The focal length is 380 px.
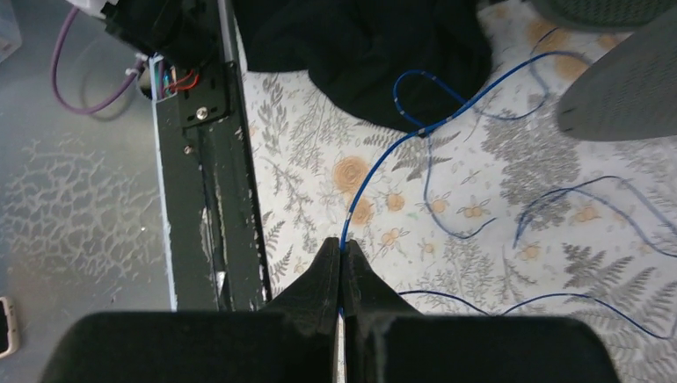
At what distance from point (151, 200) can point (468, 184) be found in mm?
386

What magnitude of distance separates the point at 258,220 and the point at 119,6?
0.819 ft

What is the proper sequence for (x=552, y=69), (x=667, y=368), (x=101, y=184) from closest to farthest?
(x=667, y=368)
(x=552, y=69)
(x=101, y=184)

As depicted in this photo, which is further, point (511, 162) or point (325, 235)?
point (325, 235)

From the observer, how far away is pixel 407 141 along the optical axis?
0.398m

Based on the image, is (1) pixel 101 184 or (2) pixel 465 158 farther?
(1) pixel 101 184

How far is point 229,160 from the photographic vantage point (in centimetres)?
46.4

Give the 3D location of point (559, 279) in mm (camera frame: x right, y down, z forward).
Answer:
(199, 80, 334)

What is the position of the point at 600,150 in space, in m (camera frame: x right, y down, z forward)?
(0.238, -0.037, 0.340)

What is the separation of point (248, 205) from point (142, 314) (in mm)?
422

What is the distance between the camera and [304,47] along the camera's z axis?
1.284ft

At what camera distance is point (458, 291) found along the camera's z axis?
1.182ft

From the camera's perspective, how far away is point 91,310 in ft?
1.627

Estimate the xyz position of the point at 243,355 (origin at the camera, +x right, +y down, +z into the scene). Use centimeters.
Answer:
(-0.8, 1.4, 3.1)

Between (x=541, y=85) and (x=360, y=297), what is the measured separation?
0.360 metres

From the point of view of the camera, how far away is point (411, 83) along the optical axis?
37.0 centimetres

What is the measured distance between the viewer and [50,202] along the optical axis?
550mm

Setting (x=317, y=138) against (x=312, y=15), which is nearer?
(x=312, y=15)

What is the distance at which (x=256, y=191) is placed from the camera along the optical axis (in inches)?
17.78

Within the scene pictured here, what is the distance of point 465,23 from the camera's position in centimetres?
36.3

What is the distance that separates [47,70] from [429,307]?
2.156 feet

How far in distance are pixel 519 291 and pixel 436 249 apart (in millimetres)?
83

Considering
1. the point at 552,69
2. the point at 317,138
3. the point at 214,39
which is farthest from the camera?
the point at 214,39
